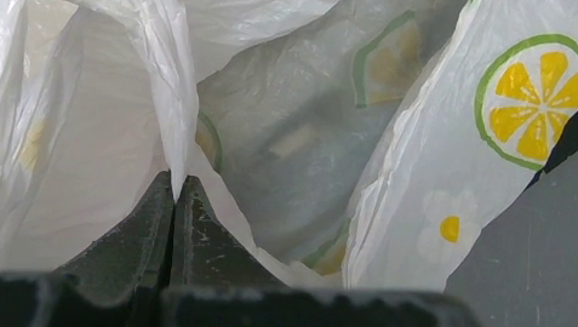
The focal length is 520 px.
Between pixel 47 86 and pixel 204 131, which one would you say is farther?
pixel 204 131

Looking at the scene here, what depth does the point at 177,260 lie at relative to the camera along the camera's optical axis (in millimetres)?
86

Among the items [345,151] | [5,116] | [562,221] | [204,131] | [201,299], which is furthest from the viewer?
[562,221]

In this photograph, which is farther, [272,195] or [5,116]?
[272,195]

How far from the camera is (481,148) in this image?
251mm

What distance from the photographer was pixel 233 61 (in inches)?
11.41

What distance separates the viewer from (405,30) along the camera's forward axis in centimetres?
32.1

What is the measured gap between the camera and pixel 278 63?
0.297 m

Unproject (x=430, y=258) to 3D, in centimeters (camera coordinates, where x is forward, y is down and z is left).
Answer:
(23.4, 3.9, -5.8)

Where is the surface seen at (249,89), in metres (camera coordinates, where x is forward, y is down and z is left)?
(0.295, -0.042, 0.023)

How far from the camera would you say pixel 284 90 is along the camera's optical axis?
0.301 meters

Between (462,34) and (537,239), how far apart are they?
0.185 m

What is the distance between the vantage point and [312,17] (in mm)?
148

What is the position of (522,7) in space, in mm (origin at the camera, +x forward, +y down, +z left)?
(251, -71, -105)

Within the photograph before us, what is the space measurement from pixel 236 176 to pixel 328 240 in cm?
7.0

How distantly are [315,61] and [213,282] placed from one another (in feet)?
0.787

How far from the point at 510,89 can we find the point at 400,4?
0.301ft

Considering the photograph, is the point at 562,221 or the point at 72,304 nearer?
the point at 72,304

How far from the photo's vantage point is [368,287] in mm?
214

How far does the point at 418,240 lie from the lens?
0.757 feet

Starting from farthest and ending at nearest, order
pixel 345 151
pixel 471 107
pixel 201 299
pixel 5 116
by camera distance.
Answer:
1. pixel 345 151
2. pixel 471 107
3. pixel 5 116
4. pixel 201 299
